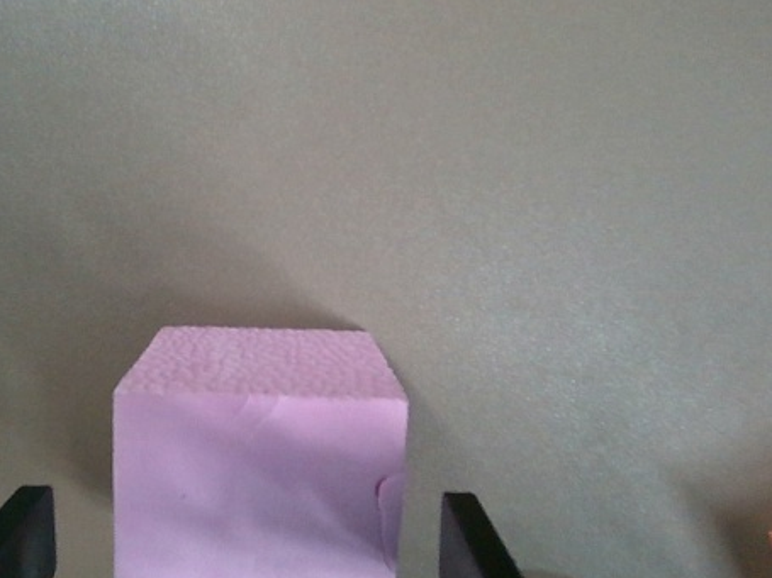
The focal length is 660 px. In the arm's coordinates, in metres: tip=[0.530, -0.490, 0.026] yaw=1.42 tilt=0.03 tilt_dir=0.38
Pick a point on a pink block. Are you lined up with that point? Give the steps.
Pink block: at (257, 505)
Where the gripper would land: (249, 524)
Gap right in the picture ≈ 0.002 m
Gap up in the picture ≈ 0.018 m
Picture right, in the arm's axes = (cos(yaw), sin(yaw)) = (cos(1.42), sin(1.42)) = (0.150, 0.989)
Picture up, in the arm's axes = (-sin(yaw), cos(yaw)) = (-0.989, 0.150)
Move = gap right × picture right + gap up × picture up = 0.002 × (0.150, 0.989) + 0.018 × (-0.989, 0.150) = (-0.018, 0.005) m
New position = tip + move = (0.530, -0.490) + (-0.018, 0.005) = (0.512, -0.485) m
Distance to move = √((-0.018)² + 0.005²) = 0.019 m
Lined up (within 0.02 m)? 0.019 < 0.02, so yes
